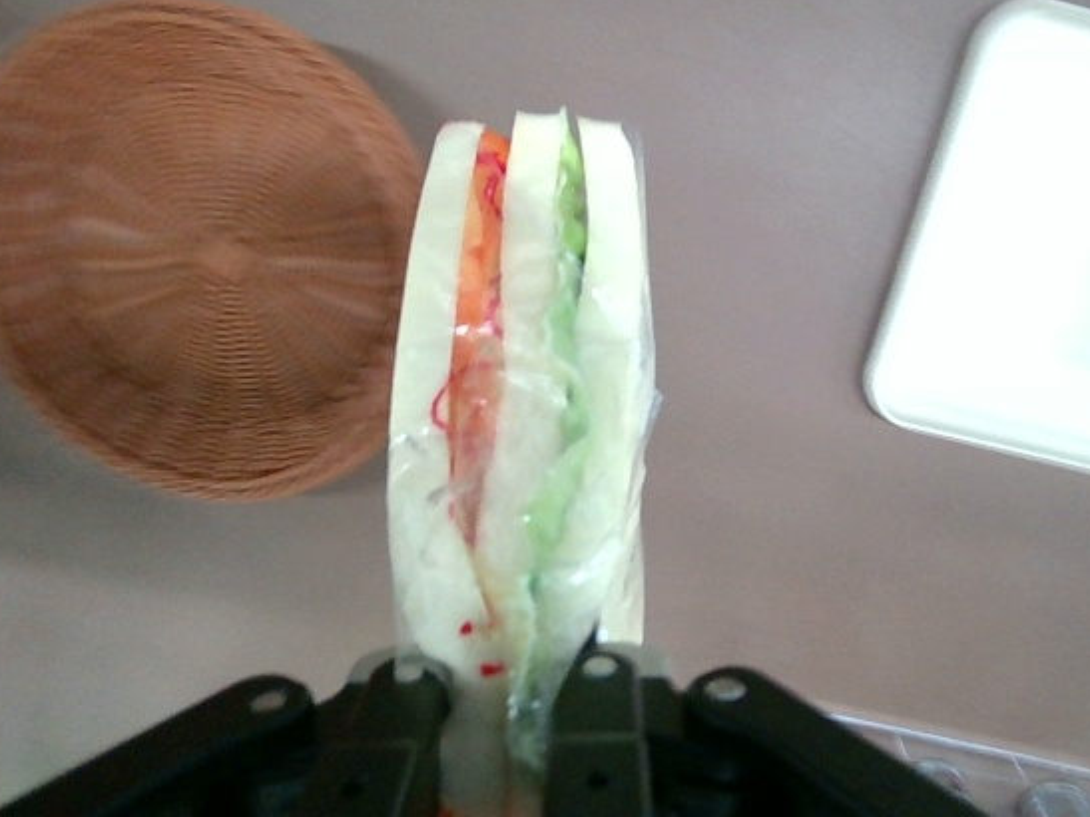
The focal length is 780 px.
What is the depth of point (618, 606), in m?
0.123
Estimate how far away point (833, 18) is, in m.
0.453
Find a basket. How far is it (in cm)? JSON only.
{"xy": [188, 242], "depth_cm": 47.9}
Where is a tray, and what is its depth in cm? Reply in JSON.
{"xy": [1043, 260], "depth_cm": 48.2}
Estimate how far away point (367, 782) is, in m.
0.083
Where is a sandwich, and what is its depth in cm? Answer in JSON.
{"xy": [515, 401], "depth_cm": 11.8}
